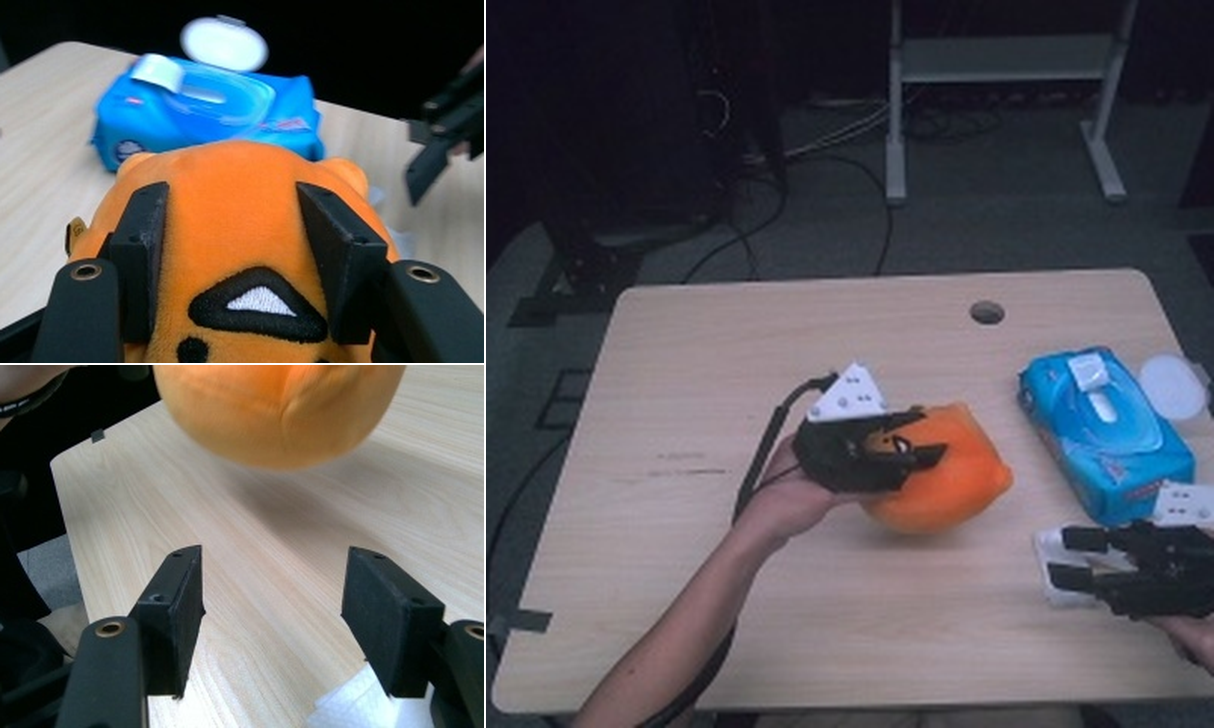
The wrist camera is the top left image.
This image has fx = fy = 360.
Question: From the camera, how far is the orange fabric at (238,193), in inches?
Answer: 3.6 inches

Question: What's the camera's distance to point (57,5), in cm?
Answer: 100.6 centimeters

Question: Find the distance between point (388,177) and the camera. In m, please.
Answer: 0.371 meters

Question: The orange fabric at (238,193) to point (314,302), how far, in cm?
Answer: 3.1 centimeters

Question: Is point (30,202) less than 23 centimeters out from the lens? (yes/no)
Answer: no

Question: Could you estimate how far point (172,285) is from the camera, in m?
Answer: 0.078 meters

